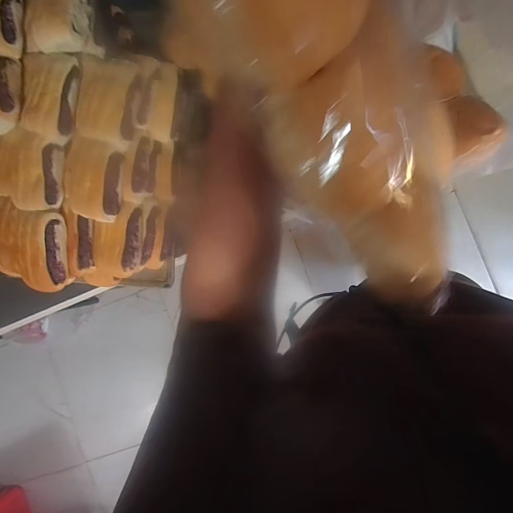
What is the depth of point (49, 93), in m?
0.406
